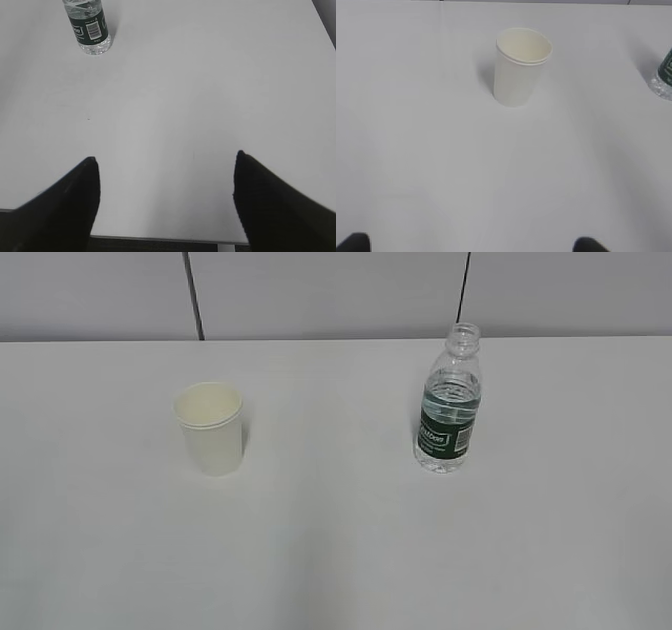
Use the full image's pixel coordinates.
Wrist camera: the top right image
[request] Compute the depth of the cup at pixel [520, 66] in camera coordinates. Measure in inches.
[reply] 17.7
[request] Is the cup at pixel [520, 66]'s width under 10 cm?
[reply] yes
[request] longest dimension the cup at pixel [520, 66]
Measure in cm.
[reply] 9.9
